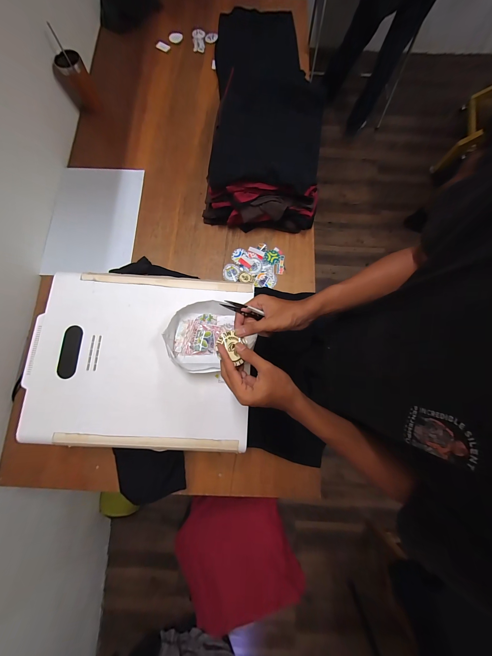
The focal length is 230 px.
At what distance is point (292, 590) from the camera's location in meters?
0.797

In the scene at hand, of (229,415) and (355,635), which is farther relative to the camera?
(355,635)

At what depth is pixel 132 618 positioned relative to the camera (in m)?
1.274

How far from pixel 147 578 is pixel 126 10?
8.817 ft

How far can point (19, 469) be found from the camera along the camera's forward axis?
664mm

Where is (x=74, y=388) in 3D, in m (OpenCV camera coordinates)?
(-0.389, 0.136, 0.542)

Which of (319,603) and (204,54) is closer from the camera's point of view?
(204,54)

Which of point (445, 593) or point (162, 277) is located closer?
point (162, 277)

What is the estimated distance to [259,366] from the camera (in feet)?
1.242

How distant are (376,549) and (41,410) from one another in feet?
5.679

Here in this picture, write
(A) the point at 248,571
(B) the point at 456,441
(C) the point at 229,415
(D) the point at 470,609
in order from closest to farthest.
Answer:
(B) the point at 456,441 < (C) the point at 229,415 < (A) the point at 248,571 < (D) the point at 470,609

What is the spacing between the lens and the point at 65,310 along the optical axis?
571 millimetres

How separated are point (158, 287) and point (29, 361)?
33.7 centimetres

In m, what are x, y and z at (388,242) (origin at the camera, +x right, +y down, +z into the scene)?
(1.058, -0.635, 1.704)

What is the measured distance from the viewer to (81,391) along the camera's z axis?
1.775 ft

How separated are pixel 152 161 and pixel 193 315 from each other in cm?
69.7

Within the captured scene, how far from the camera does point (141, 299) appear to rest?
588 millimetres

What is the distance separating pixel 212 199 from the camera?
28.27 inches

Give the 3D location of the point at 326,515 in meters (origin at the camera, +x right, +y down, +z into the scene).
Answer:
(0.446, 1.031, 1.313)

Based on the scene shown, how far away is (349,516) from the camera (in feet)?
4.260

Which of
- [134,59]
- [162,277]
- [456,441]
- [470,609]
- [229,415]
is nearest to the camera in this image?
[456,441]

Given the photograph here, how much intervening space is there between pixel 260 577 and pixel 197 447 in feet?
2.098

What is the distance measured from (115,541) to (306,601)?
1.068m
